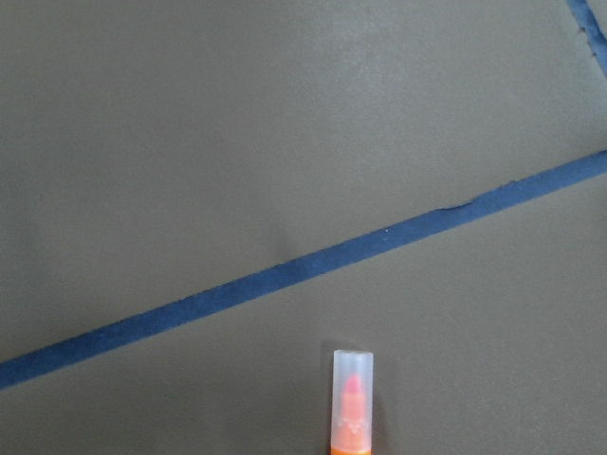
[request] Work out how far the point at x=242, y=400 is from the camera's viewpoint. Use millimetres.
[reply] 176
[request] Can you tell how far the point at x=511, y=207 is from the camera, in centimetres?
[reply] 19.7
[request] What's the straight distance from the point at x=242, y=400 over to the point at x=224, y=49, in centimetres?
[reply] 15.4
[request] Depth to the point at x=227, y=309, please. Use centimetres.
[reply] 18.2
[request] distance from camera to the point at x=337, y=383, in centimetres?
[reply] 17.2
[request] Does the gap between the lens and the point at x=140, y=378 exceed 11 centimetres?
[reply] Yes.
